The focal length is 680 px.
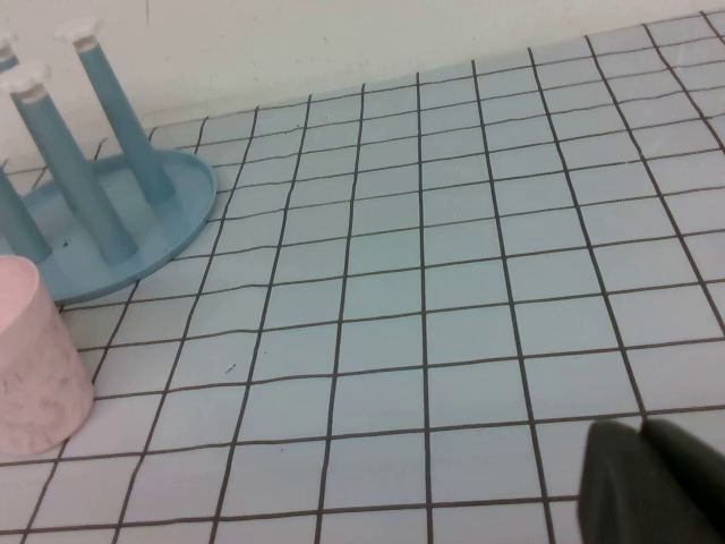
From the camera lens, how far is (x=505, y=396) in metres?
0.300

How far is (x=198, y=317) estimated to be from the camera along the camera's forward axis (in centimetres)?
37.5

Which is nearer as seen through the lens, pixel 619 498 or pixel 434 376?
pixel 619 498

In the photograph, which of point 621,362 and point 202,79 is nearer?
point 621,362

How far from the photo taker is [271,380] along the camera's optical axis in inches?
13.10

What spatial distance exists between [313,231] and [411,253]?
0.220 feet

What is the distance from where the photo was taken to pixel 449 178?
426mm

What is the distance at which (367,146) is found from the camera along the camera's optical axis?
472 mm

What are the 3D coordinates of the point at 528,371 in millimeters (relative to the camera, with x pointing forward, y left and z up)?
(308, -78, -41)

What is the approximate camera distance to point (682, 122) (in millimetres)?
422

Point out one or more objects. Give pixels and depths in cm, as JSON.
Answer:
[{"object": "cup", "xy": [34, 359], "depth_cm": 29.4}, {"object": "stand", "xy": [107, 215], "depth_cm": 40.2}]

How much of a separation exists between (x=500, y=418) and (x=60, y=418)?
199mm

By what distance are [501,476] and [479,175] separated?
20.8 cm

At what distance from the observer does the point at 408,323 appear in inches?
13.52

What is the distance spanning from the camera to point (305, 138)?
1.625 feet

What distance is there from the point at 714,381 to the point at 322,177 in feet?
0.865

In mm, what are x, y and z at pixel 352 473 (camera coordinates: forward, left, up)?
(287, 0, -81)

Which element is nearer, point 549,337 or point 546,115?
point 549,337
